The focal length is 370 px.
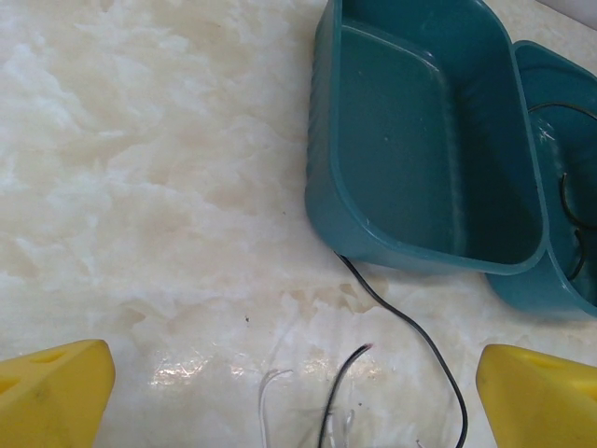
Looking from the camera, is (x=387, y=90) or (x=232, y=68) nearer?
(x=232, y=68)

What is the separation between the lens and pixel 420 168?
0.997 feet

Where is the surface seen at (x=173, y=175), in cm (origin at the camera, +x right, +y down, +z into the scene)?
(-7.2, -3.1, 22.4)

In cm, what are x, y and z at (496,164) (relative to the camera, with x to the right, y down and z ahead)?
(15.9, -4.8, 28.3)

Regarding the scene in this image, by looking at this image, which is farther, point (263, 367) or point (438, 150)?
point (438, 150)

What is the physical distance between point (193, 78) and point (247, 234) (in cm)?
11.6

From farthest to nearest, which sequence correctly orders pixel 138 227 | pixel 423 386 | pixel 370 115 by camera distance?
pixel 370 115 → pixel 423 386 → pixel 138 227

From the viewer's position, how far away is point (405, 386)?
24.1cm

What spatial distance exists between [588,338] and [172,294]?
14.37 inches

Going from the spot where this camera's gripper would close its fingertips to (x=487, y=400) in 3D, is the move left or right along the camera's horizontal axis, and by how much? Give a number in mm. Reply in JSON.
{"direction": "right", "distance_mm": 48}

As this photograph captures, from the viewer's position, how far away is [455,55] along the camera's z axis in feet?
1.096

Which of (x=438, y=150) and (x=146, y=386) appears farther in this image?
(x=438, y=150)

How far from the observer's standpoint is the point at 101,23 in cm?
23.7

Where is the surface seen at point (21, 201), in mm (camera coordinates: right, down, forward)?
(-139, -13, 187)

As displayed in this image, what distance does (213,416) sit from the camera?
191 millimetres

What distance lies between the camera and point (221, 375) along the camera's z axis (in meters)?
0.199

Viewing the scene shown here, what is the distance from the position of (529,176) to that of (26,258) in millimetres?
313

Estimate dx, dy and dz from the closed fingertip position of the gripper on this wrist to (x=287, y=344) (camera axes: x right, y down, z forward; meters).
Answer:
(-0.003, 0.036, 0.125)

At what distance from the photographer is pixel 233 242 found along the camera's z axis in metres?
0.226

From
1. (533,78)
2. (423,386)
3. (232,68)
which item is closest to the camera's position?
(423,386)

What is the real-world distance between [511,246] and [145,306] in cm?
23.6

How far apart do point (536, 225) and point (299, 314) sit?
16.8 centimetres

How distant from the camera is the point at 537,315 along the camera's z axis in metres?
0.314

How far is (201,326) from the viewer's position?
20.2 cm

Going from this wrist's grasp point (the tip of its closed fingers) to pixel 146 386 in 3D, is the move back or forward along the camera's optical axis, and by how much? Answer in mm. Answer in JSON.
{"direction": "forward", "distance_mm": 89}

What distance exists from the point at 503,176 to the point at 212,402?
10.00 inches

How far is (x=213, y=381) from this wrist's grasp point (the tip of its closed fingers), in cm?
12.1
